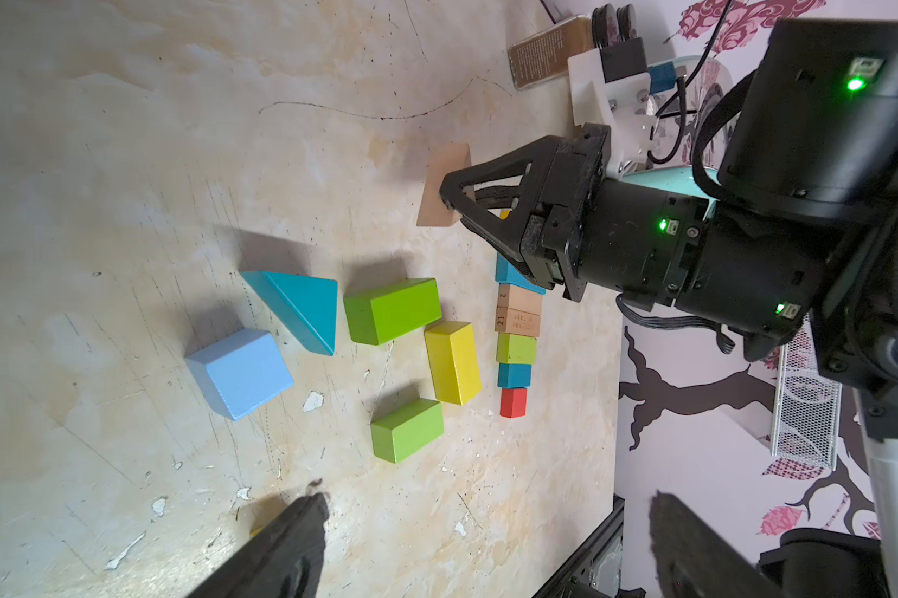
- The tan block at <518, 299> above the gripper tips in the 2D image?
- yes
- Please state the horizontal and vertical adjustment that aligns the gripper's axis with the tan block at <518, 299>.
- right: 0.042 m and down: 0.080 m
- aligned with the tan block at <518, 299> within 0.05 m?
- no
